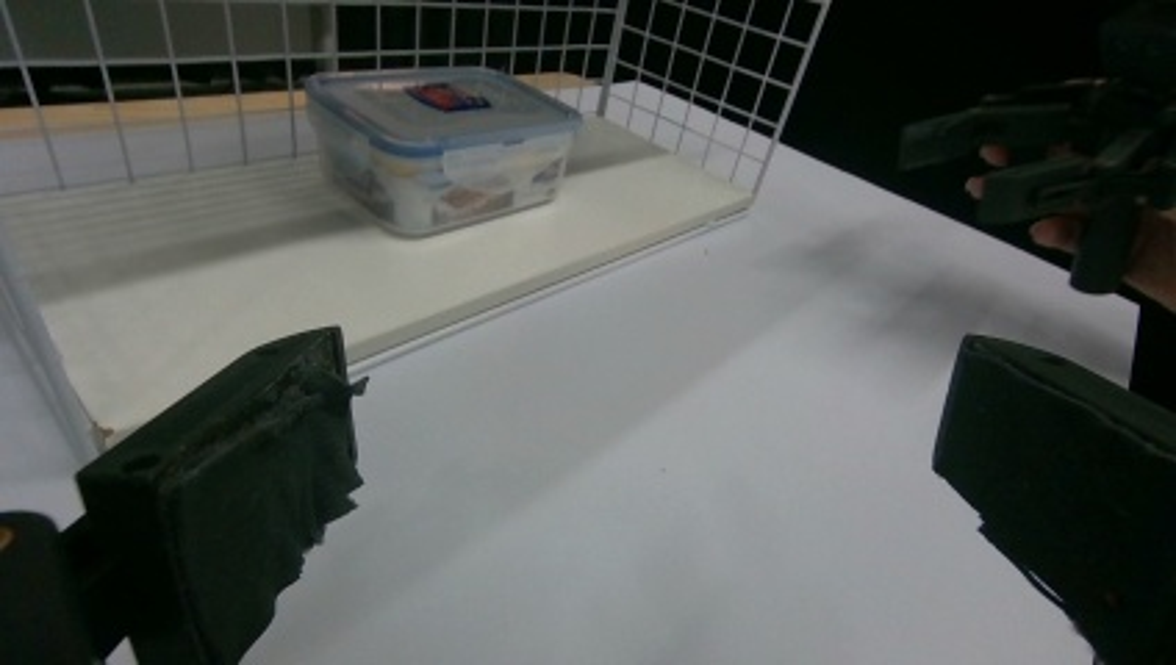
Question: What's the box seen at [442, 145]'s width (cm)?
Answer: 12.6

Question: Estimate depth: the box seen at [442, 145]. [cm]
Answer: 26.4

